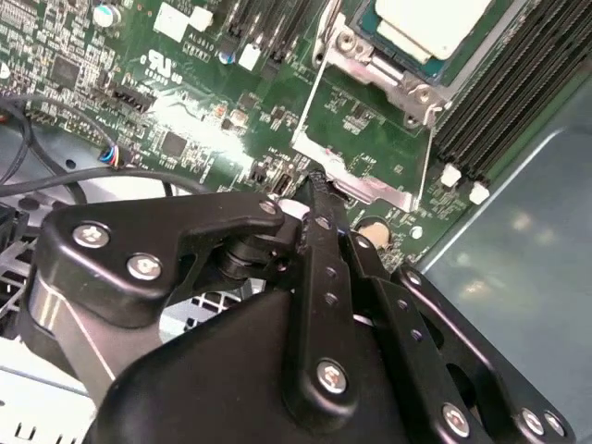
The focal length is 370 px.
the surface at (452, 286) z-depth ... 202 mm
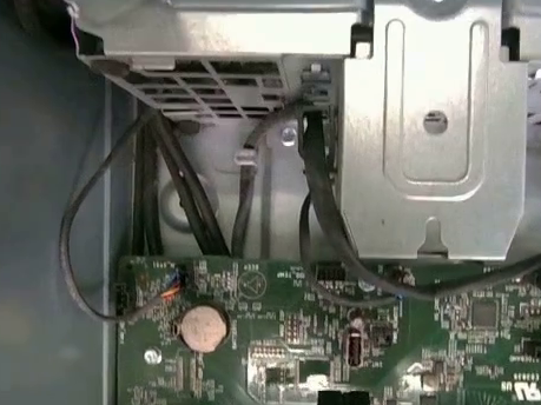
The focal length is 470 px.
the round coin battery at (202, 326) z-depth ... 202 mm
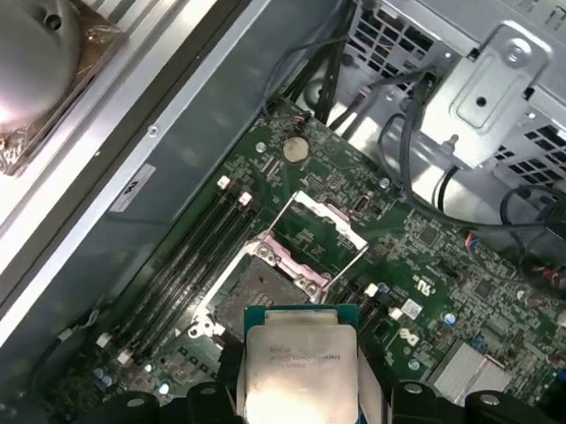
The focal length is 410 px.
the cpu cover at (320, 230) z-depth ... 315 mm
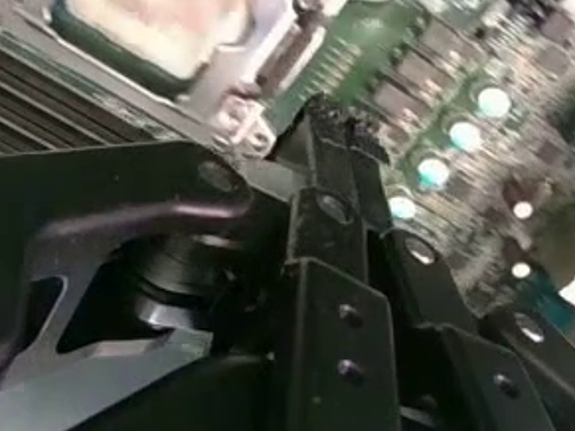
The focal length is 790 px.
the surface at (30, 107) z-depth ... 221 mm
